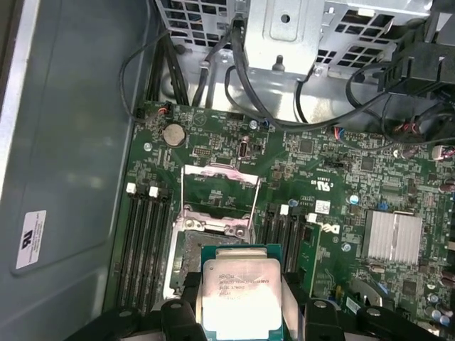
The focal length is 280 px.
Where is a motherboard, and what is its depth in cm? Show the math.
Pixel: (357, 218)
Edges: (120, 205), (450, 225)
Size in the image = √((450 - 120)² + (225 - 205)²) = 331 px
Physical size ≈ 30.1 cm
Distance from the camera = focal length · physical size / size in the image = 280 · 30.1 / 331 = 25.5 cm
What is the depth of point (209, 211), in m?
0.260
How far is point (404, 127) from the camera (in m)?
0.254
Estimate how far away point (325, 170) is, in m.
0.260
